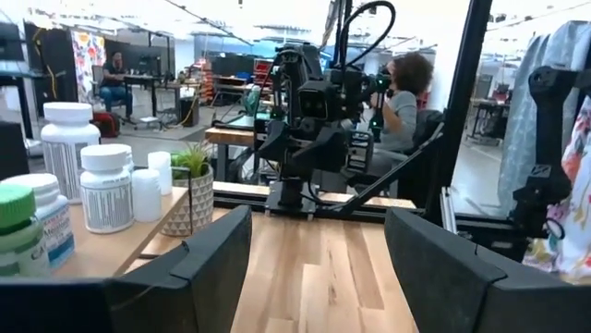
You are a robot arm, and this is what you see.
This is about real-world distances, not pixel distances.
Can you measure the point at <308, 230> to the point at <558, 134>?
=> Around 23.7 in, point to point.
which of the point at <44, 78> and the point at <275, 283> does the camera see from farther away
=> I'd go with the point at <44, 78>.
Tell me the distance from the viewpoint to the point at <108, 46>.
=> 200.2 in from the camera.
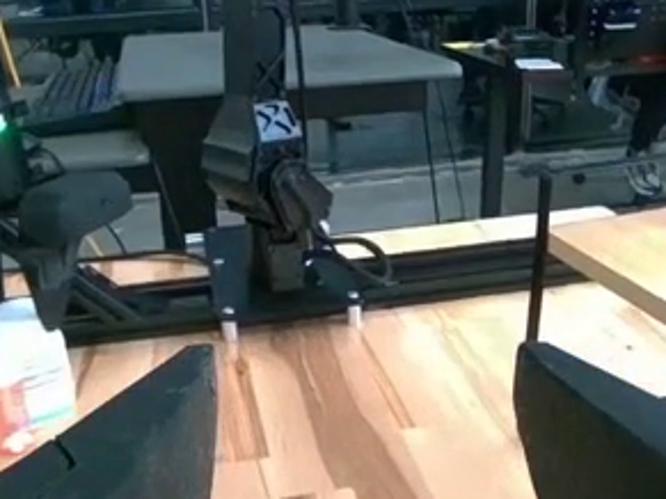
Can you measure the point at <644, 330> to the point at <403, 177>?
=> Around 109.3 in, point to point.
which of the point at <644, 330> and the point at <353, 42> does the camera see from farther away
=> I'd go with the point at <353, 42>.
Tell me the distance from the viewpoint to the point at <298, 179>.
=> 23.9 in from the camera.
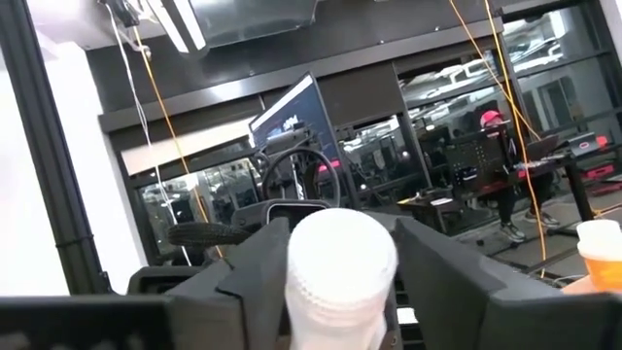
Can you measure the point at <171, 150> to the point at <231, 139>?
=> Around 26.4 in, point to point.
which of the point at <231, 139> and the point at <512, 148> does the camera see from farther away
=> I'd go with the point at <231, 139>.
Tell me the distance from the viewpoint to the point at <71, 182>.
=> 17.9 in from the camera.
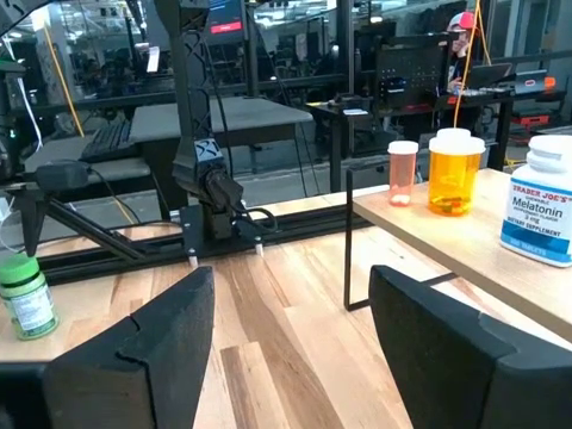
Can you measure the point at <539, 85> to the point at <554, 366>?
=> Around 118.7 in, point to point.
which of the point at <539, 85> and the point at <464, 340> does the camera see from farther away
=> I'd go with the point at <539, 85>.
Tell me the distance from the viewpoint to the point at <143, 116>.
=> 46.5 in from the camera.
